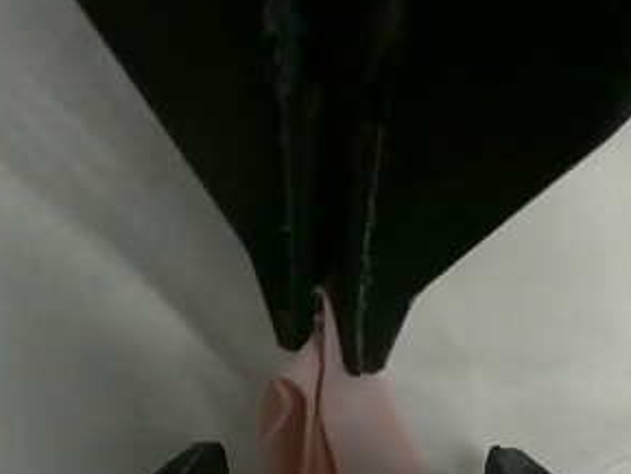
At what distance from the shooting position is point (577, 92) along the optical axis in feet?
0.237

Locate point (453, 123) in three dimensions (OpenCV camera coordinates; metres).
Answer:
(0.013, -0.010, 0.080)

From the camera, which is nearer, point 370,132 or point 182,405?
point 370,132

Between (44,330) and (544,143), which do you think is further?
(44,330)

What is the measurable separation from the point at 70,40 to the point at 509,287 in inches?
3.92

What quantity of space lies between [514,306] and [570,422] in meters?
0.031

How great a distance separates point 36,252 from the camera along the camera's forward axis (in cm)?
15.8

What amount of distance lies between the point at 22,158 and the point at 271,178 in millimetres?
78

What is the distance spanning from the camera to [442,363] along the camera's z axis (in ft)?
0.589

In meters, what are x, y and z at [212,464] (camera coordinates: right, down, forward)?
(-0.017, 0.037, 0.137)

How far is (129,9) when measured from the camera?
0.082 meters

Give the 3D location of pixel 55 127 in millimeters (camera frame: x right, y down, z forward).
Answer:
(-46, -19, 159)

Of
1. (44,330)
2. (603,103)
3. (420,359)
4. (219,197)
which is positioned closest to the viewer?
(603,103)

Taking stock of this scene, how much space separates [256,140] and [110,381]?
0.085 metres

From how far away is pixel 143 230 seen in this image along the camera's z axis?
0.535 feet

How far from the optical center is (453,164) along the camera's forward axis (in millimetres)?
84

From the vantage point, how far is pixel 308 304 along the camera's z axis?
0.393 ft

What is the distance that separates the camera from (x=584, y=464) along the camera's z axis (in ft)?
0.621

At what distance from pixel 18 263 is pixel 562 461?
0.122m

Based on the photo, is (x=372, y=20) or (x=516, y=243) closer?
(x=372, y=20)

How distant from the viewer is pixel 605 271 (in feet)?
0.625

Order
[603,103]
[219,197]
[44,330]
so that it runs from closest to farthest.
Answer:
[603,103]
[219,197]
[44,330]

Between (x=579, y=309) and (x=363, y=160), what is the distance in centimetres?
11.5
